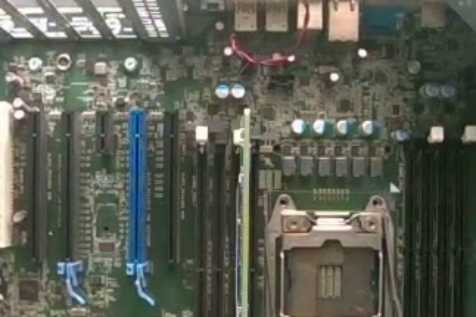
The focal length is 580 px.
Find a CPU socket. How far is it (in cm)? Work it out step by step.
Position in the image: (329, 258)
Endpoints: (267, 280), (394, 280)
Apparent size = 394 - 267 = 127 px
True size: about 7.6 cm
Depth = focal length * true size / apparent size = 580 * 7.6 / 127 = 34.7 cm
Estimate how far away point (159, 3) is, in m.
0.28
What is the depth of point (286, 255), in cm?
34.6
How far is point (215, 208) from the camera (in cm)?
34.7
